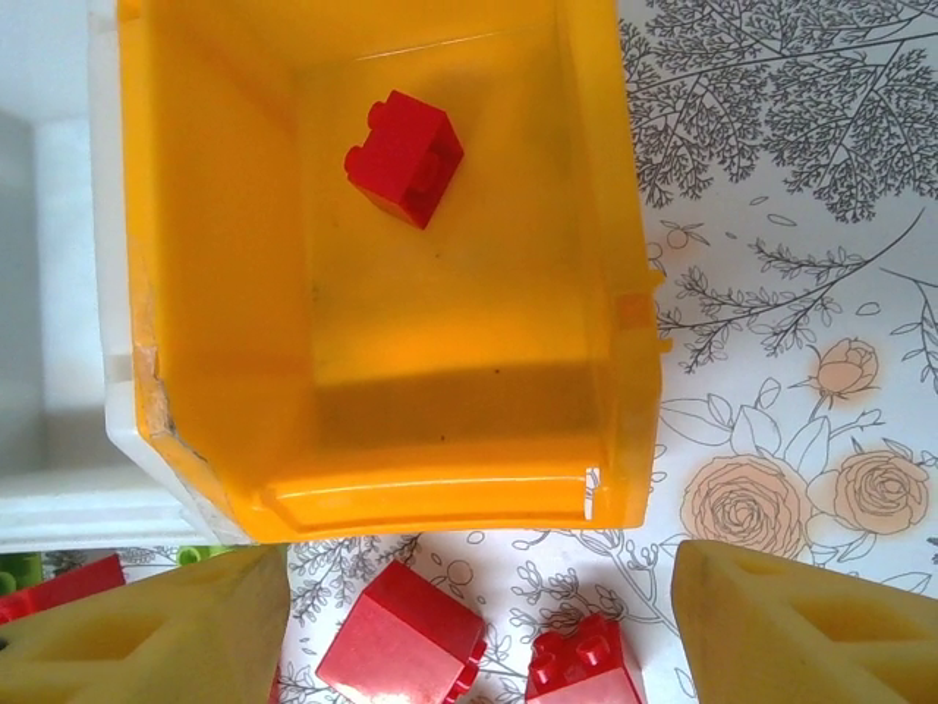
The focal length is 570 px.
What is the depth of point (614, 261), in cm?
11.9
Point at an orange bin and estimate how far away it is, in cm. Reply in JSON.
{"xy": [349, 370], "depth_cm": 20.6}
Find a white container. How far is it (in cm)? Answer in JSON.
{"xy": [74, 492], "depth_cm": 18.2}
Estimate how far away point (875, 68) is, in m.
0.183
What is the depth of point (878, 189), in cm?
18.1
